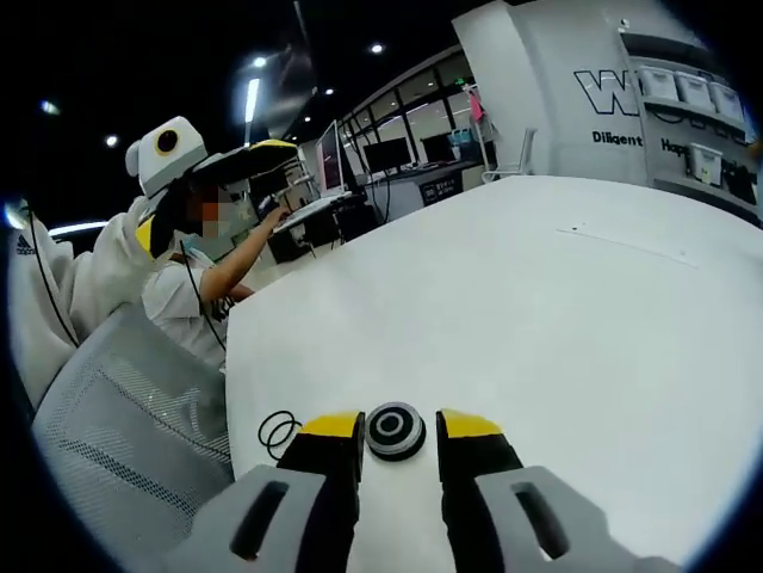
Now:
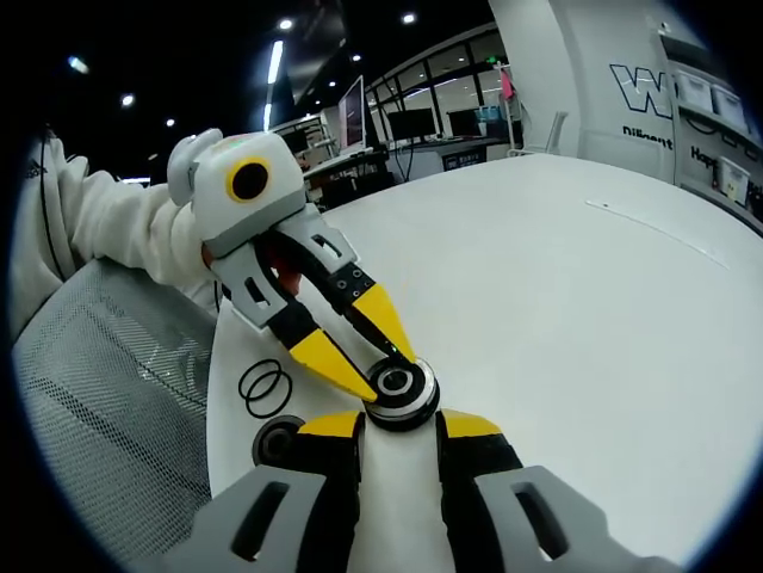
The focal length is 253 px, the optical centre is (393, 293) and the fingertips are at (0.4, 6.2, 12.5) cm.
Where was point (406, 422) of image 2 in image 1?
[401, 454]
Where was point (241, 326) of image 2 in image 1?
[251, 379]
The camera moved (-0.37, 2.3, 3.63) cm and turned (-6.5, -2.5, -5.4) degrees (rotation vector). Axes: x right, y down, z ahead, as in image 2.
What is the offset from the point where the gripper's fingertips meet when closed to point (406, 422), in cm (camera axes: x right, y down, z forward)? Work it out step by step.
Match in image 1: (401, 454)
Lens distortion: too large to triangulate
Estimated depth ≈ 11.5 cm
Right of the camera ≈ 0.7 cm
Down from the camera ≈ 6.4 cm
From the fingertips = (right, down, depth) − fingertips = (0.7, 6.4, 11.5) − (0.4, 6.2, 12.5) = (0.3, 0.2, -1.0) cm
Between the fingers? yes
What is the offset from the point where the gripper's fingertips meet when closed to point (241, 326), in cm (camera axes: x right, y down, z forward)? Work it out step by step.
Match in image 1: (251, 379)
Lens distortion: too large to triangulate
Estimated depth ≈ 24.5 cm
Right of the camera ≈ -17.0 cm
Down from the camera ≈ 3.7 cm
From the fingertips = (right, down, depth) − fingertips = (-17.0, 3.7, 24.5) − (0.4, 6.2, 12.5) = (-17.4, -2.5, 12.0) cm
Between the fingers? no
